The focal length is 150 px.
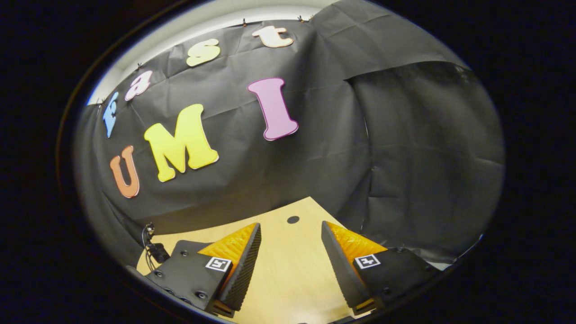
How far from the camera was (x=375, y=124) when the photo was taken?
2.134 ft

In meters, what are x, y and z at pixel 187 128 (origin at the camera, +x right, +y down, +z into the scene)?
(-0.442, -0.187, 0.498)

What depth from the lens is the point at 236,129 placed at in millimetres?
564

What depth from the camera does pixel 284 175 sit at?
687 millimetres

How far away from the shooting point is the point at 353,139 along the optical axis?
0.743 meters

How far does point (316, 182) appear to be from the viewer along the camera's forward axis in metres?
0.744

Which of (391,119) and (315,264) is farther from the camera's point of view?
(391,119)

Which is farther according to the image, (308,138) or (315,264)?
(308,138)

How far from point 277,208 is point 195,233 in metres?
0.503

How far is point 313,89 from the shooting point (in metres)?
0.642

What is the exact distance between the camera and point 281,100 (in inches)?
23.50

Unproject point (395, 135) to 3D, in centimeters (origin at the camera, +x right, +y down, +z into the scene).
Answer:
(53.9, -17.7, 57.9)

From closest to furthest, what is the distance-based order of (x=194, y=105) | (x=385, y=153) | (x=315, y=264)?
1. (x=315, y=264)
2. (x=194, y=105)
3. (x=385, y=153)

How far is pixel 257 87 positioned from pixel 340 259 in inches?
27.62

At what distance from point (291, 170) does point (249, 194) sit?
0.778 ft

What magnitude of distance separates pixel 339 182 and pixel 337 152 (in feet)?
0.631

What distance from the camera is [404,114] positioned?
489 millimetres

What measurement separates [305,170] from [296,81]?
0.513 meters

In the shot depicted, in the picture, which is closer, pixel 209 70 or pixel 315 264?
pixel 315 264

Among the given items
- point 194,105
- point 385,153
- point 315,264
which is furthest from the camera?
point 385,153

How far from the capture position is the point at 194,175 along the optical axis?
56.4 centimetres

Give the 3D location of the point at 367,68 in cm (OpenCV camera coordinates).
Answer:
(42.4, -59.6, 52.2)

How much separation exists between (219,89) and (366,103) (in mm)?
759
